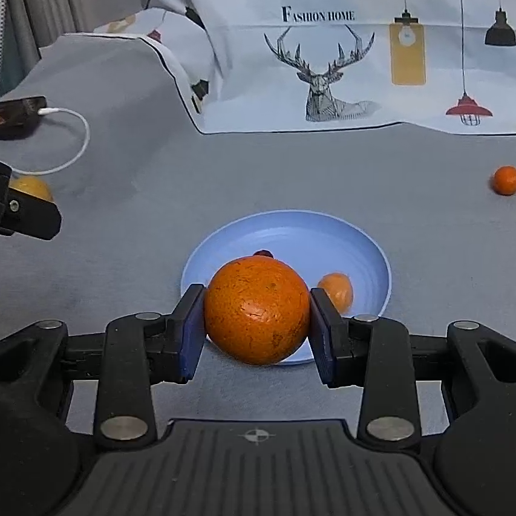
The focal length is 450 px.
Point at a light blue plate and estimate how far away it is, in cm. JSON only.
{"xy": [314, 242], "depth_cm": 47.4}
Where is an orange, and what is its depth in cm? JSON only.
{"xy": [257, 302], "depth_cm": 12.3}
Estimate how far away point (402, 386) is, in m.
0.07
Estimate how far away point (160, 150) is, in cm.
62.7
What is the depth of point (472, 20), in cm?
65.9
